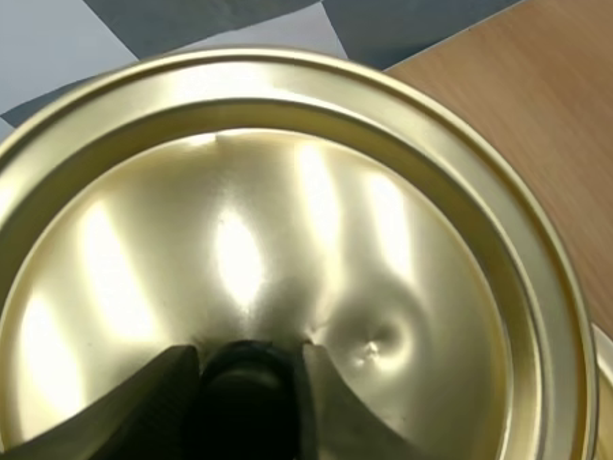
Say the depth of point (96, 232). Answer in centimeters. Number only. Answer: 14.9
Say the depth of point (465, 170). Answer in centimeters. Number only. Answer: 14.2
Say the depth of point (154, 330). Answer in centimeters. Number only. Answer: 14.6
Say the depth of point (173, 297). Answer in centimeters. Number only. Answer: 14.7
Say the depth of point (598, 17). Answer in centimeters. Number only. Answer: 38.1
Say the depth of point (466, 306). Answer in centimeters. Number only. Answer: 14.6
